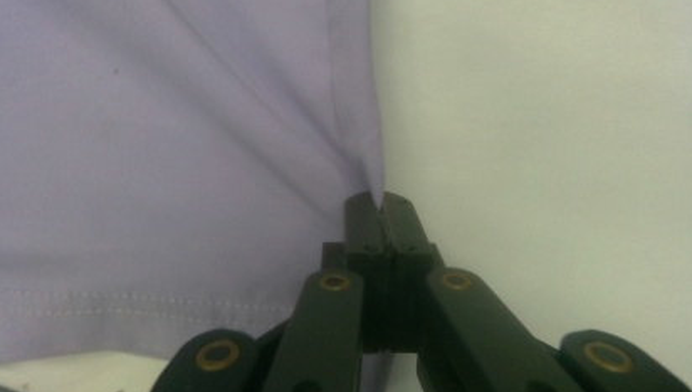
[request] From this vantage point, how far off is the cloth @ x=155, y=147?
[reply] 103 millimetres
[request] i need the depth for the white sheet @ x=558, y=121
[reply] 125 millimetres
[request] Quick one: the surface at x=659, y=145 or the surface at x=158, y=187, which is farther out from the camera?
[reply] the surface at x=659, y=145
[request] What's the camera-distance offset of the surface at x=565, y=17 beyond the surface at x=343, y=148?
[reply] 26 millimetres
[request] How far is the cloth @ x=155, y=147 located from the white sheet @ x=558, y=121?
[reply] 129 millimetres
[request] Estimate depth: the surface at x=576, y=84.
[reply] 123 millimetres
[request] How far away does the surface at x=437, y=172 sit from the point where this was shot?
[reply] 128 millimetres
